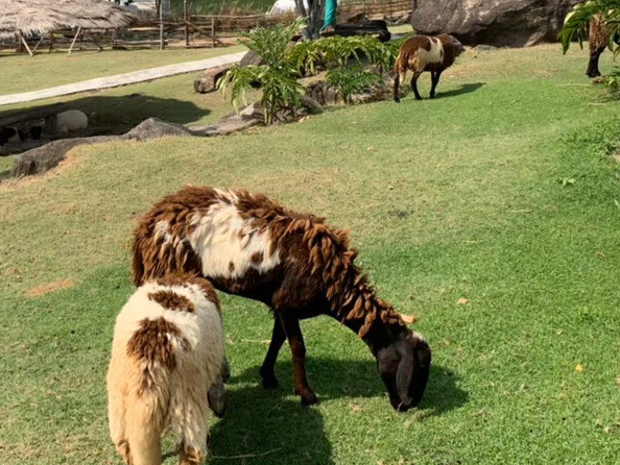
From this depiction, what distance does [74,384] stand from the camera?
596cm

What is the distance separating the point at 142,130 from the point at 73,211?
3.87m

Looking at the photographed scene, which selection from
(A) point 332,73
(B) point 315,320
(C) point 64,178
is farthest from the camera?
(A) point 332,73

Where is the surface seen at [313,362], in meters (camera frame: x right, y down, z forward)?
(0.01, 0.88, 6.20)

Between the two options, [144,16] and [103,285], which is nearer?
[103,285]

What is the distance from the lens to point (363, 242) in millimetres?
8170

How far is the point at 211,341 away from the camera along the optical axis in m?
4.80

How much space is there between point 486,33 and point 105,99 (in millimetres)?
8710

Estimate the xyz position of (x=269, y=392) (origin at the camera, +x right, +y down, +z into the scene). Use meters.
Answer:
(-0.27, 1.03, 5.85)

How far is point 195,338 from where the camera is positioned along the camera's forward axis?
4.63m

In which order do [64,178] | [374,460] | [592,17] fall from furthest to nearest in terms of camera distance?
[592,17] → [64,178] → [374,460]

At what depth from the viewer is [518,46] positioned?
19.0 metres

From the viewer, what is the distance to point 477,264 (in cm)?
745

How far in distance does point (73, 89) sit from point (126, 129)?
5.00 metres

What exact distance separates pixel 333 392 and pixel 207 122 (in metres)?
12.0

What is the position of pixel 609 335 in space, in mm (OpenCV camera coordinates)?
(1971, 665, 6176)

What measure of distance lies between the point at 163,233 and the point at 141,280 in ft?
1.34

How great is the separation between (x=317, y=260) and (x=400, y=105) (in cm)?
952

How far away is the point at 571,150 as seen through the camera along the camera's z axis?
32.3 ft

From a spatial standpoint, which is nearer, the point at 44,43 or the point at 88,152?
the point at 88,152

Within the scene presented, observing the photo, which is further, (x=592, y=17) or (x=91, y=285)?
(x=592, y=17)

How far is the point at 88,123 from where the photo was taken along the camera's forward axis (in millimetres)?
17618

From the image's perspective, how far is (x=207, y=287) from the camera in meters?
5.13
